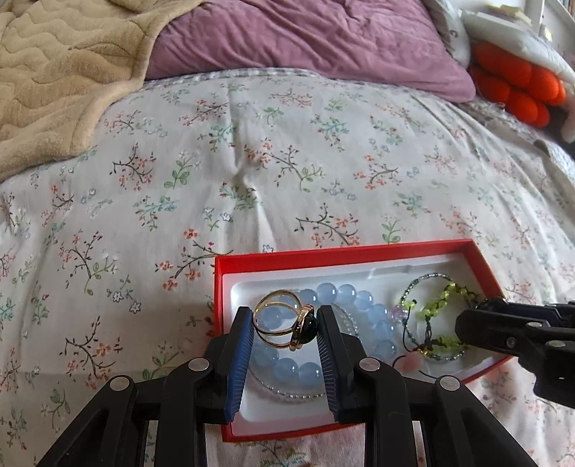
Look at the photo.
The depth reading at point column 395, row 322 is 14 cm.
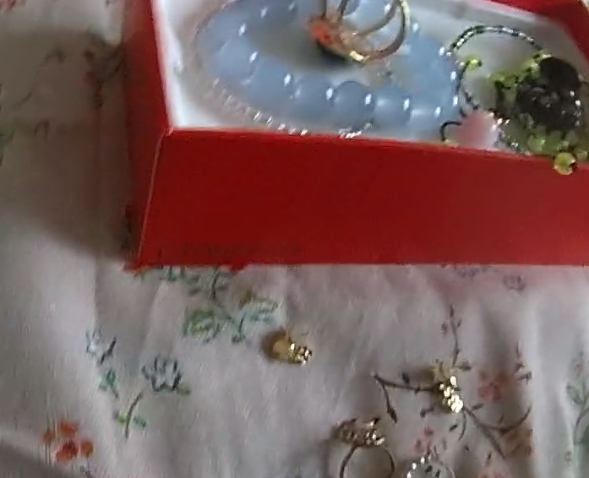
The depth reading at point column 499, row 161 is 15 cm.
